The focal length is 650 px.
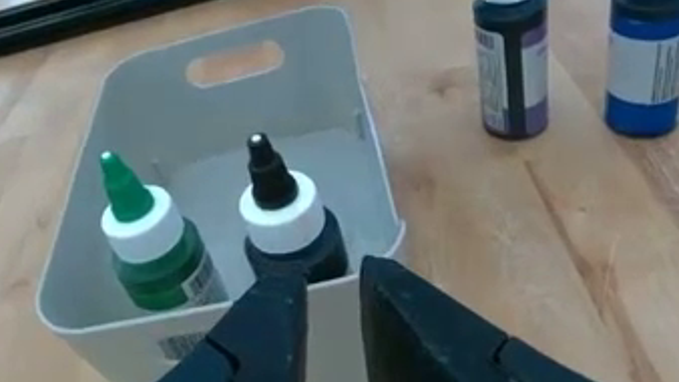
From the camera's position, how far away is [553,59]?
409mm

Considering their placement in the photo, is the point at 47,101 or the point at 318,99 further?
the point at 47,101

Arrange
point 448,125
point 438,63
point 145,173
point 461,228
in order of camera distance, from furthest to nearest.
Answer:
point 438,63, point 448,125, point 145,173, point 461,228

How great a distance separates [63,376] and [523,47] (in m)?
0.273

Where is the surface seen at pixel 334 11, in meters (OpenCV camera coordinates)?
(-0.003, -0.095, 0.340)

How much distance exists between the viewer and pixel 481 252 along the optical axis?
1.025 ft

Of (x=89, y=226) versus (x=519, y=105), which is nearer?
(x=89, y=226)

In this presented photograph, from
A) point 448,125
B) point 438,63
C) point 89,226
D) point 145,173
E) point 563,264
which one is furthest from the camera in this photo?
point 438,63

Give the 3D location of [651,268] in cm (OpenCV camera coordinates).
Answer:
(12.9, 3.2, 28.8)

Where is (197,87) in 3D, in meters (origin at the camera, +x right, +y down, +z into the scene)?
(-0.082, -0.060, 0.368)

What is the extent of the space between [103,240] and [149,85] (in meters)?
0.111

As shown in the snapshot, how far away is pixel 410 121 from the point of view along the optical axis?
0.394 meters

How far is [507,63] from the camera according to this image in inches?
13.00

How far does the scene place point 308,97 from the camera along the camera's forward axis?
38.0 cm

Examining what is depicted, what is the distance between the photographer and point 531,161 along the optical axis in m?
0.349

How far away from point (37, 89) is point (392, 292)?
0.517 m

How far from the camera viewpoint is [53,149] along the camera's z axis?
1.489 ft

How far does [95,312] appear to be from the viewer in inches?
10.24

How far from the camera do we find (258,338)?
0.248ft

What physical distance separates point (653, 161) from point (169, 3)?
422mm

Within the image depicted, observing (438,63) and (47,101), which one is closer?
(438,63)

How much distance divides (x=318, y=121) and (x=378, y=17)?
0.466 feet

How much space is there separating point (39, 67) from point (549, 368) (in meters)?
0.583
